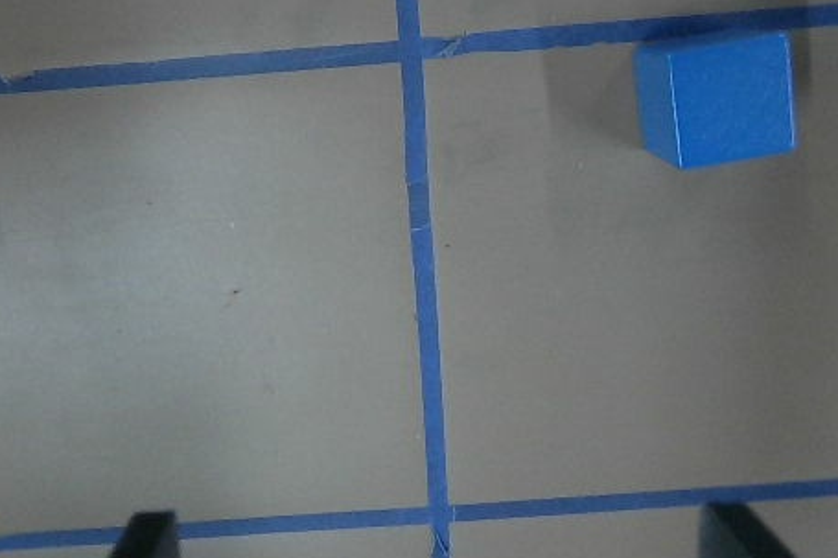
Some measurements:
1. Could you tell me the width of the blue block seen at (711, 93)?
About 6.2 cm across.
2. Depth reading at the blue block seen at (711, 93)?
I'd say 34.3 cm.
